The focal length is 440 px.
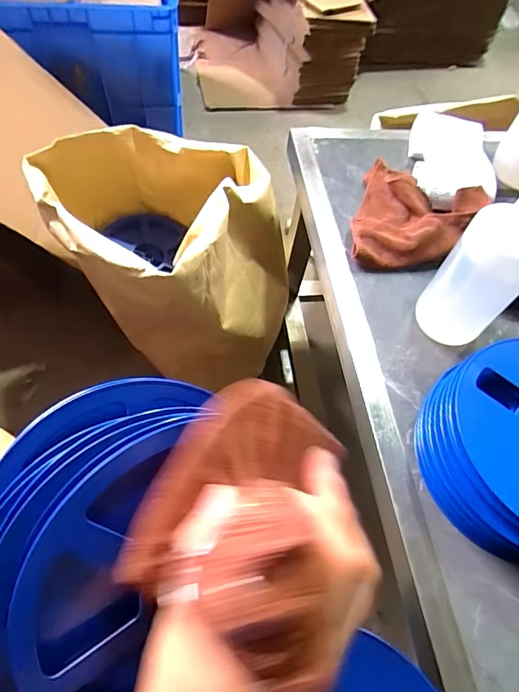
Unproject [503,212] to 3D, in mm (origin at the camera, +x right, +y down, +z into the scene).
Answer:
(203, -112, 369)

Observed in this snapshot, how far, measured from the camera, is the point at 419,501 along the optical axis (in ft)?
1.266

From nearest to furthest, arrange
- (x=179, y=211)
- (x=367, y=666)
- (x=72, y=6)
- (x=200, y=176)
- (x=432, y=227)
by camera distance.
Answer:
(x=367, y=666), (x=432, y=227), (x=200, y=176), (x=179, y=211), (x=72, y=6)

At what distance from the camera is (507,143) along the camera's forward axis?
2.010 feet

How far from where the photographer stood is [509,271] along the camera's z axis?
1.236 ft

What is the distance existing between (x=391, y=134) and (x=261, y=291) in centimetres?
29.7

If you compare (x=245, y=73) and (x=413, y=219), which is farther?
(x=245, y=73)

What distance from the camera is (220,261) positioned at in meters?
0.519

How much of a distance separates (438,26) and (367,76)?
26.2 cm

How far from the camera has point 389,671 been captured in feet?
0.899

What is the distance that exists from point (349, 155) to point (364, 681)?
23.28 inches

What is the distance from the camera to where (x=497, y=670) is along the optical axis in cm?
32.4

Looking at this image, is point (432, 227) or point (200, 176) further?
point (200, 176)

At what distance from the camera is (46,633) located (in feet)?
0.679

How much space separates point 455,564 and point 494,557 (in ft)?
0.109

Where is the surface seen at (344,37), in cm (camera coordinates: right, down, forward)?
(23.4, -84.8, 120.8)

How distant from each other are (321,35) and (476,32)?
1.826 feet

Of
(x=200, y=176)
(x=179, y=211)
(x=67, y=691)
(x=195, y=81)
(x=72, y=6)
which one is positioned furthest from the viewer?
(x=195, y=81)

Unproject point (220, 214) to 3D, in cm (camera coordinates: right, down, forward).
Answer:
(-4.6, -15.5, 51.9)

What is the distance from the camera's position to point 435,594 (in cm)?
34.7

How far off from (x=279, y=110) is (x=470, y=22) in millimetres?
655

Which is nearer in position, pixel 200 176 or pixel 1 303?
pixel 200 176

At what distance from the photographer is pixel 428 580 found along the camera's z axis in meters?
0.351
